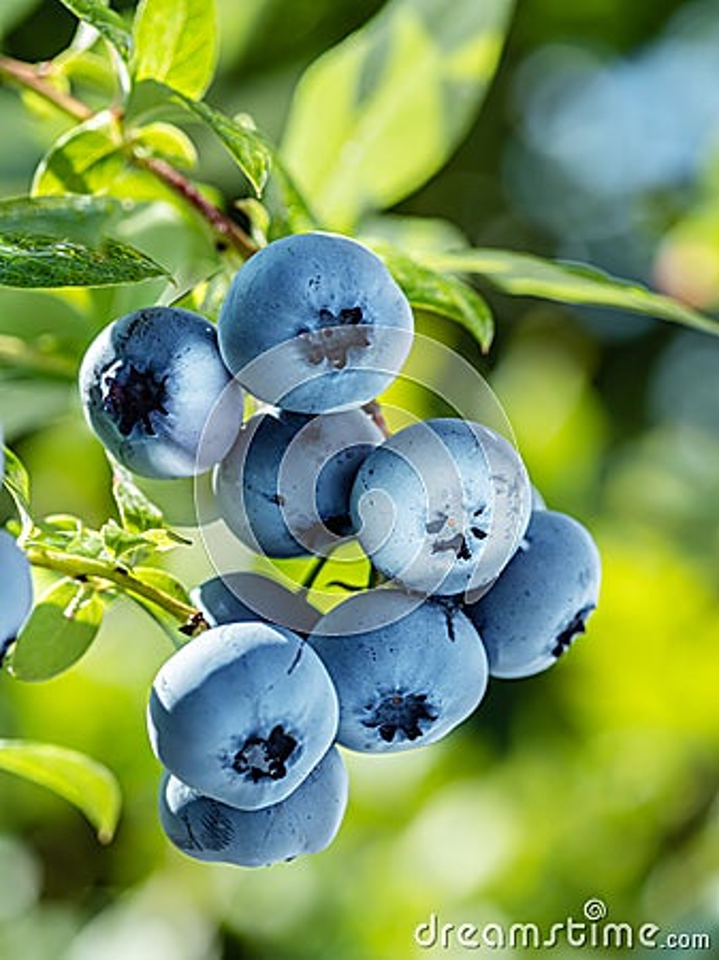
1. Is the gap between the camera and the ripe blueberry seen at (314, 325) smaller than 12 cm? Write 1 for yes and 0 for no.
0
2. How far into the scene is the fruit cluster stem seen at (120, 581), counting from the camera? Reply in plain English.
Roughly 18 cm.
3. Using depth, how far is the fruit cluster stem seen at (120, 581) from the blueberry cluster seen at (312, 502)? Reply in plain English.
It's about 2 cm.
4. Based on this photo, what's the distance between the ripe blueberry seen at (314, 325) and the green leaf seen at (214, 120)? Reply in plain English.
I'd say 2 cm.
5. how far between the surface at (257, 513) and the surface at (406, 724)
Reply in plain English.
About 2 cm.
